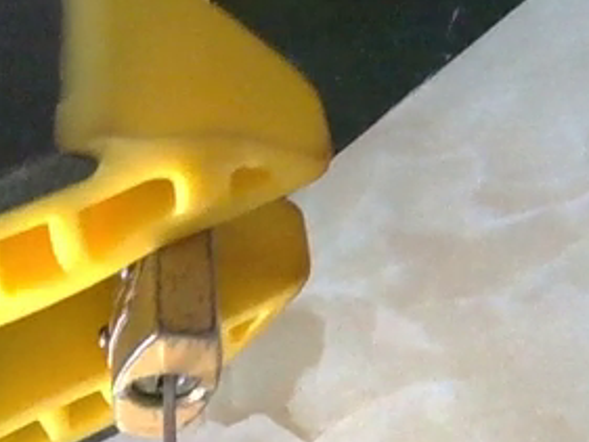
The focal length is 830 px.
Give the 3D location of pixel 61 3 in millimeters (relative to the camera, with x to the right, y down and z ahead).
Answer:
(-25, -24, 87)

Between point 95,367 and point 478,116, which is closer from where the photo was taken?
point 95,367

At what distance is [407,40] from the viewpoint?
166 millimetres

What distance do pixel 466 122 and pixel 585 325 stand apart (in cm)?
4.8

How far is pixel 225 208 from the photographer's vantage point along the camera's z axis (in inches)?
3.76

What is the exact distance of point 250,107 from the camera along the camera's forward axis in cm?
9.5

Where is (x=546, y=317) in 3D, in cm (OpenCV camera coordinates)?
(3.8, 1.5, 13.3)

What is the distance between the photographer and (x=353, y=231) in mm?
173

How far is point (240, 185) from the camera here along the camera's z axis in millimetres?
96

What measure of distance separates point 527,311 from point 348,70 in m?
0.061

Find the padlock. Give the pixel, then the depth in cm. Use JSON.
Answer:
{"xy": [168, 344], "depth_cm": 9.2}

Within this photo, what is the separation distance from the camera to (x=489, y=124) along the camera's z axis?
15.7 centimetres

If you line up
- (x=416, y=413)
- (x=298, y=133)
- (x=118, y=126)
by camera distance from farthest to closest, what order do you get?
(x=416, y=413), (x=298, y=133), (x=118, y=126)

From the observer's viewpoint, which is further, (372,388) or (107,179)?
(372,388)

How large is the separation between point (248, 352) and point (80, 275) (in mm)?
95

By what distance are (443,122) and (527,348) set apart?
51 mm

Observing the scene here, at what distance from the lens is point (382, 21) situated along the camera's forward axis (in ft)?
0.529

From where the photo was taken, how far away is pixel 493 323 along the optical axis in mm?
140
